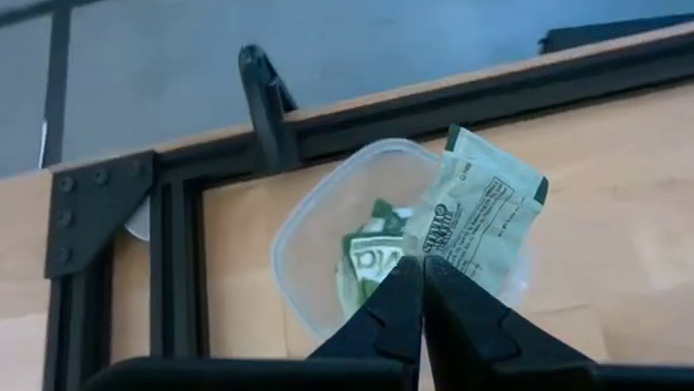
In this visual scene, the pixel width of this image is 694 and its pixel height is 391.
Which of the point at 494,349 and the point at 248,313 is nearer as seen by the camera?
the point at 494,349

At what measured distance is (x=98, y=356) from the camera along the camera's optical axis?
21.1 centimetres

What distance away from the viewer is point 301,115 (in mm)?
228

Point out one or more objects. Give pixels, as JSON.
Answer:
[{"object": "clear cup", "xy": [328, 233]}]

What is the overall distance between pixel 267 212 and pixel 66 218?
0.343ft

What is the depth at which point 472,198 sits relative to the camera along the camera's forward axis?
0.133 m

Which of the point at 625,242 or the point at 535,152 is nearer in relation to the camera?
the point at 625,242

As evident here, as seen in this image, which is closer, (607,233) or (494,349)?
(494,349)

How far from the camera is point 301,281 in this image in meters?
0.216

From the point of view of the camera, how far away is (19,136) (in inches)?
52.31

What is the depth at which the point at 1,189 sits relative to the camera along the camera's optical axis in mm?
268

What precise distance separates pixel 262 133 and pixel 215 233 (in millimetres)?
65

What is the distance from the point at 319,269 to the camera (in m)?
0.216

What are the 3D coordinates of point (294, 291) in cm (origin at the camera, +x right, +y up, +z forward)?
(-2.7, -4.9, 21.5)

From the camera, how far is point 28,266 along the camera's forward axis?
9.75 inches

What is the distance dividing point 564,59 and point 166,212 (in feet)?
0.733

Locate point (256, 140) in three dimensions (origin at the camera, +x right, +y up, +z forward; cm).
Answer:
(-4.5, 2.7, 21.2)

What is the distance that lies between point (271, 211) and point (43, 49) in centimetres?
161.2
